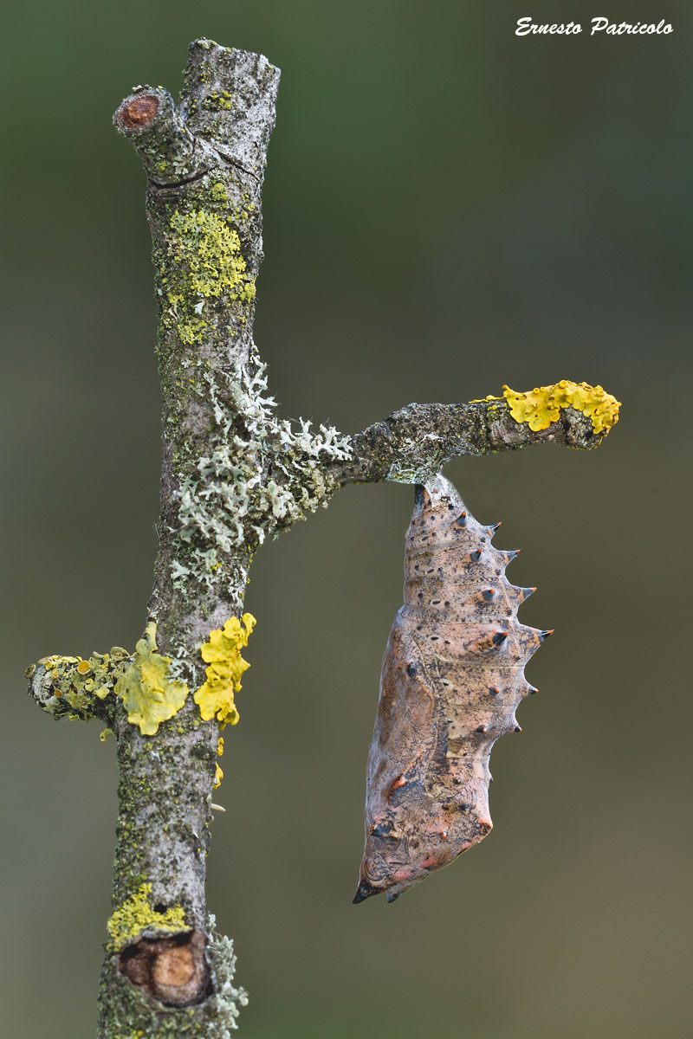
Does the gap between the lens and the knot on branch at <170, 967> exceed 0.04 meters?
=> yes
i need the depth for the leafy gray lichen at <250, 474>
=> 8.9 centimeters
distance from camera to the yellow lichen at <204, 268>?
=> 8.9 centimeters
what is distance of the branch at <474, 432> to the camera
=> 9.3 centimeters
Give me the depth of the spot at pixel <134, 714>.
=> 8.7 centimeters
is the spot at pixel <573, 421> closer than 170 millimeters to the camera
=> yes
